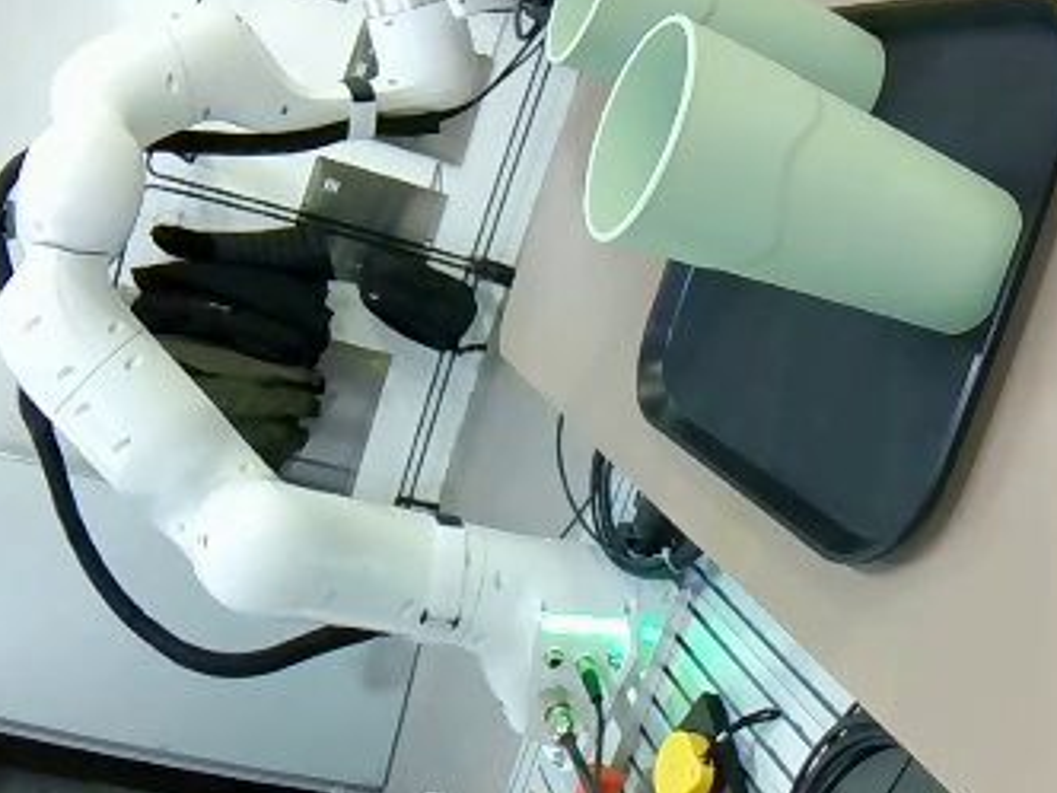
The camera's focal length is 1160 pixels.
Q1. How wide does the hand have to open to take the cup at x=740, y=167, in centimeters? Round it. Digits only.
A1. 7

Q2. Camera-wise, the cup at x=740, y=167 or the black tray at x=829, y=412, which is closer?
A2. cup

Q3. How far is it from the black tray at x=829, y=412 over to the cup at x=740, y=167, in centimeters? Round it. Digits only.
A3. 19

